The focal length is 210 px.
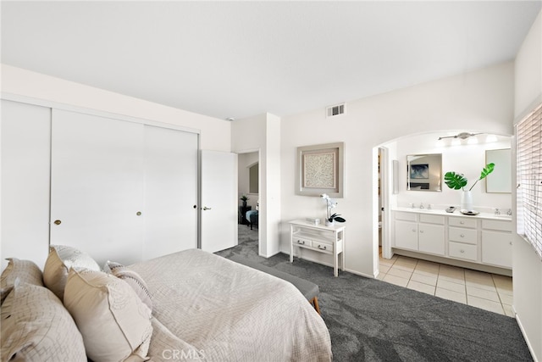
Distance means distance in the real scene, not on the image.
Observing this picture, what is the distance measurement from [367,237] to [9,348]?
3264mm

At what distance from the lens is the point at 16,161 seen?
2.22 metres

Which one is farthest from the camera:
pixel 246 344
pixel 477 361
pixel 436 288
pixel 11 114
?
pixel 436 288

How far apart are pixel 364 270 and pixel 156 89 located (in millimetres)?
3787

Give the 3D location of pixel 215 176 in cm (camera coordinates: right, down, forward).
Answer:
(-103, -8, 396)

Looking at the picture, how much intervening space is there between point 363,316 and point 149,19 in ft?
10.5

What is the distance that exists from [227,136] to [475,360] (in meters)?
4.31

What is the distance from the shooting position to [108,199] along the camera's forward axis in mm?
2830

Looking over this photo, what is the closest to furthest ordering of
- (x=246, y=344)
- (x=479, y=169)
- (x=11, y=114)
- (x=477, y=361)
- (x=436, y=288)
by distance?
(x=246, y=344) → (x=477, y=361) → (x=11, y=114) → (x=436, y=288) → (x=479, y=169)

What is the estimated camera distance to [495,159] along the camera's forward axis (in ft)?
10.7

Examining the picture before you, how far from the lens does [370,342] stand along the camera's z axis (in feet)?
5.92

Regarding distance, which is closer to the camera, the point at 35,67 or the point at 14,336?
the point at 14,336

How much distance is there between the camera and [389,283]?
9.23 ft

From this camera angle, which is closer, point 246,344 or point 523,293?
point 246,344

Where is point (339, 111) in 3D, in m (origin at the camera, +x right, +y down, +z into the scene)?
(1.05, -1.07, 3.29)

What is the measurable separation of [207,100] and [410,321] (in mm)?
3616

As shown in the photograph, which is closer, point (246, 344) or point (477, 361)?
point (246, 344)

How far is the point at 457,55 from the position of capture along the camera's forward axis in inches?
79.7

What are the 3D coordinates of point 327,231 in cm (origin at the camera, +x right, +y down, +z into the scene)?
(86, 76, 326)

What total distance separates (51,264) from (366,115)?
3.51 meters

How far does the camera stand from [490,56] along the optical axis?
203cm

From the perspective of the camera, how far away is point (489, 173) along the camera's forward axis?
10.6 feet

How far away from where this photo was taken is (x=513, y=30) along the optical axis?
66.4 inches
